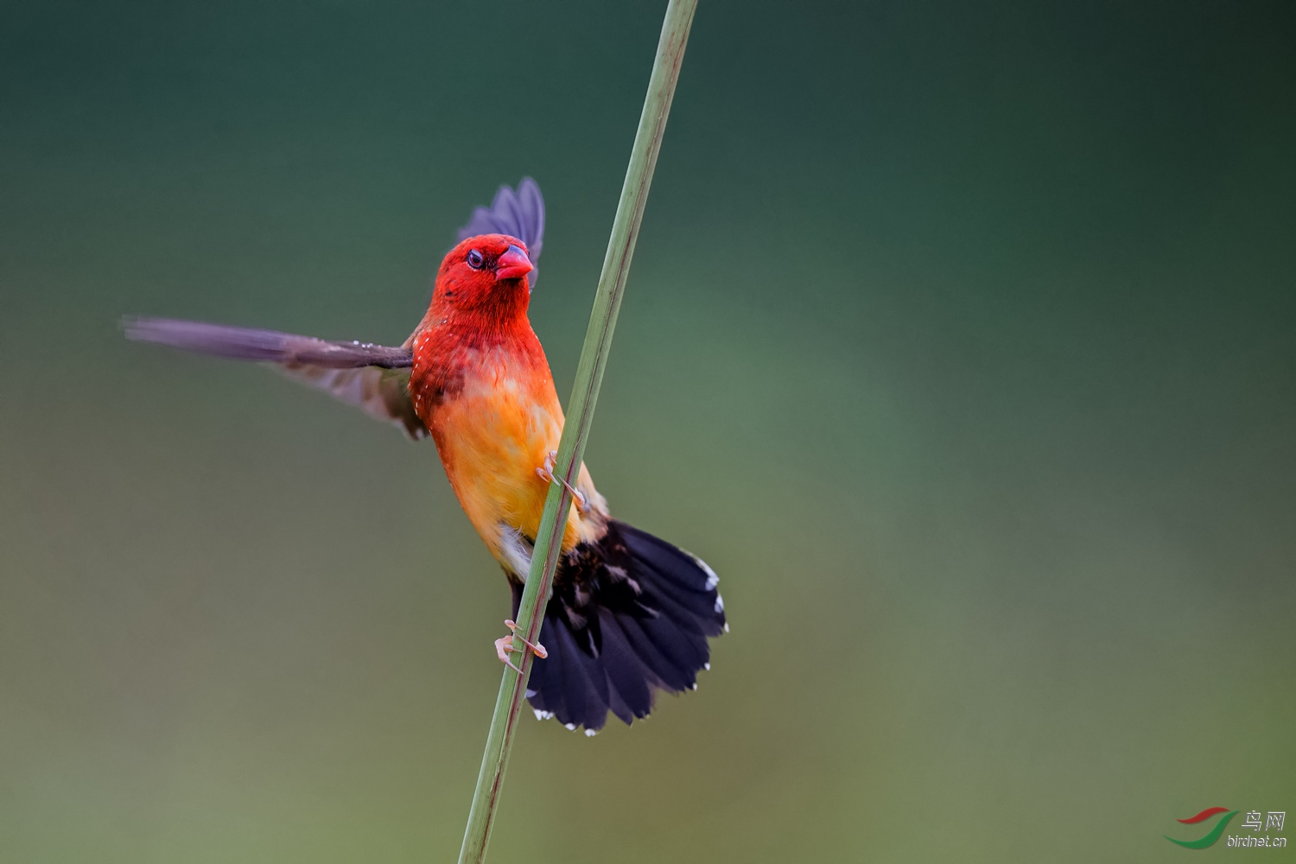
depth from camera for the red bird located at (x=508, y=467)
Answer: 22.3 cm, roughly.
